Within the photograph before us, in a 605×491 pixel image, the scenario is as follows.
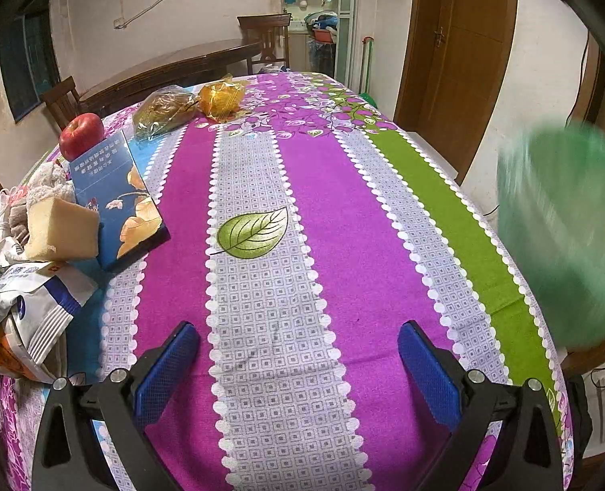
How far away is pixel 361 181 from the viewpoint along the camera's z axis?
0.180 meters

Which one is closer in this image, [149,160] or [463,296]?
[463,296]

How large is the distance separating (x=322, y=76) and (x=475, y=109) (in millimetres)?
1516

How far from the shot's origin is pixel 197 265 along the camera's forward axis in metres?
0.131

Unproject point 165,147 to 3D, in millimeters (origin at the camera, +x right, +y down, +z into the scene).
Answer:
(-148, -108, 224)

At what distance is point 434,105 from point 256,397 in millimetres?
2240

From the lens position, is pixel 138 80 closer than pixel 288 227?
No

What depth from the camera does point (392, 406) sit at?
87mm

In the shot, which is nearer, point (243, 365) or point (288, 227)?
point (243, 365)

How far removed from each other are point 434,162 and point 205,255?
0.218 meters

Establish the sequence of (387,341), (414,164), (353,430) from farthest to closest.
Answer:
(414,164), (387,341), (353,430)

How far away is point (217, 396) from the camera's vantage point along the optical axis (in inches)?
3.51

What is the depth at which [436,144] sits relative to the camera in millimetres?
1736

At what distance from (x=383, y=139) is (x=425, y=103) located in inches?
82.08

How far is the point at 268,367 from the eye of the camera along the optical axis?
9.9cm

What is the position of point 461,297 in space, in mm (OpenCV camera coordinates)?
(93, 29, 121)

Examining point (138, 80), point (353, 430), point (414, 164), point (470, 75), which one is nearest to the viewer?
point (353, 430)

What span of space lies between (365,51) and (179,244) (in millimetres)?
2622

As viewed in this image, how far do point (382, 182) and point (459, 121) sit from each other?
1.858 m

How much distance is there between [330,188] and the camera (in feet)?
0.570

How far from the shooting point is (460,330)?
0.355 ft

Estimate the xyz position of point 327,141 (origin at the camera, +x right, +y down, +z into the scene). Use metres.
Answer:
(0.024, -0.098, 0.218)

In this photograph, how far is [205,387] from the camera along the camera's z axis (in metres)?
0.091
